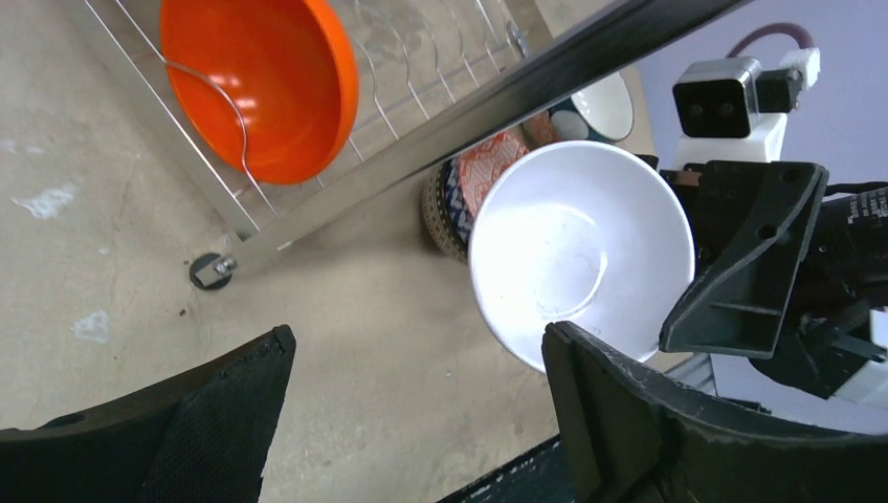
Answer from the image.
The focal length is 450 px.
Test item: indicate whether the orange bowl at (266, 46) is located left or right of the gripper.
left
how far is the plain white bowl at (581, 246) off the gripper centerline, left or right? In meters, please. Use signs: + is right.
0.076
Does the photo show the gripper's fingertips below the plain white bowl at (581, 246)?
yes
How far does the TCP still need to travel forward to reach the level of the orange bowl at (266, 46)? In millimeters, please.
166
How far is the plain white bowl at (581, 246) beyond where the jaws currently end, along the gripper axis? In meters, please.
0.081
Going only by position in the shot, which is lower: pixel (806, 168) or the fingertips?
the fingertips
